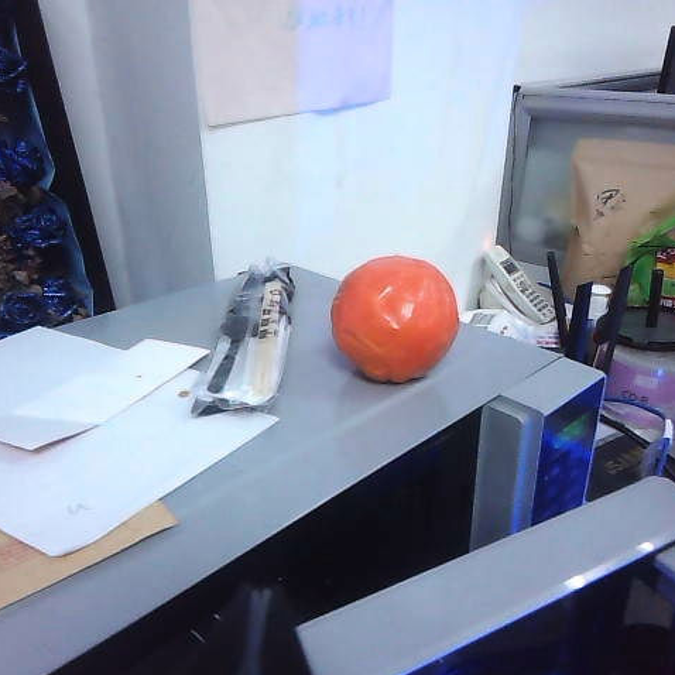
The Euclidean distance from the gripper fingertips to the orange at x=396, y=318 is 10.5 inches.
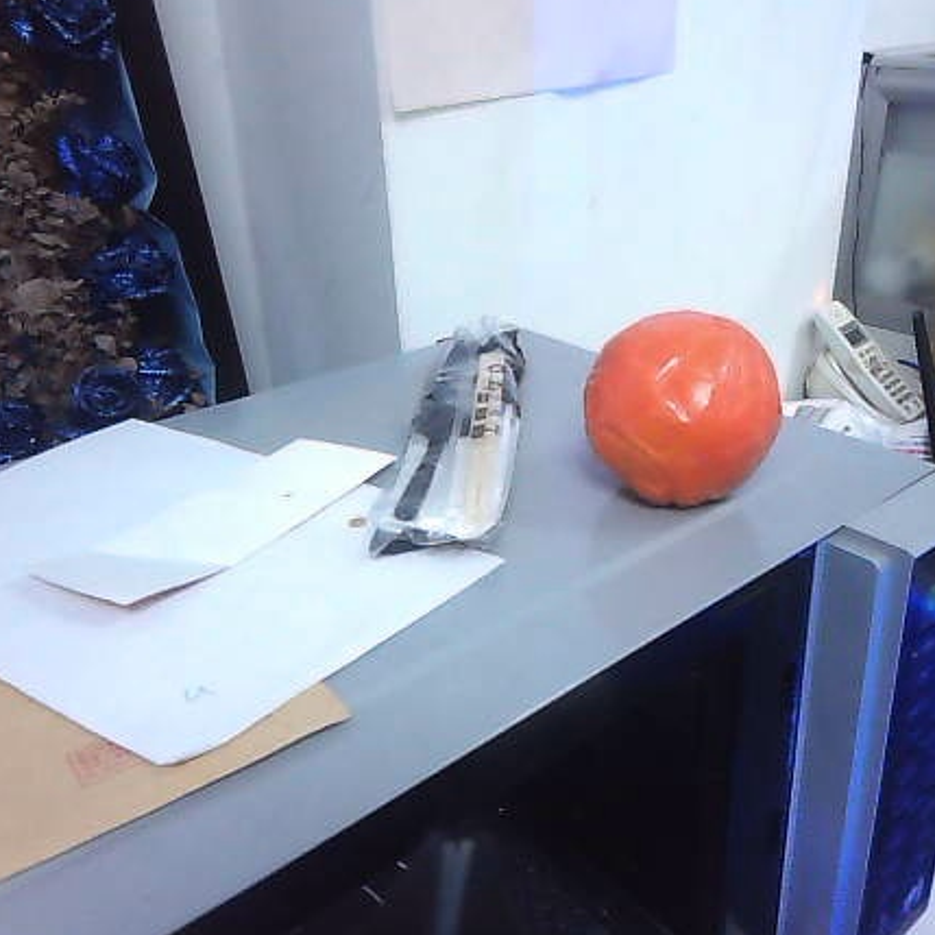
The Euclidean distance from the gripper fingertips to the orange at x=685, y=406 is 10.6 inches.
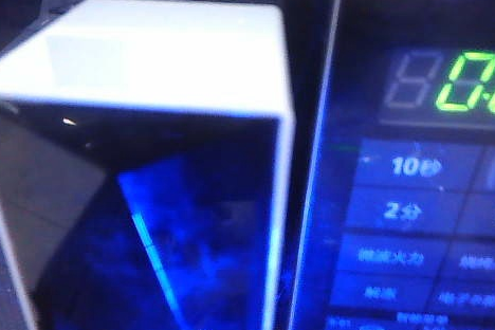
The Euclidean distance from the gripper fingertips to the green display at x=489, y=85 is 3.3 inches.
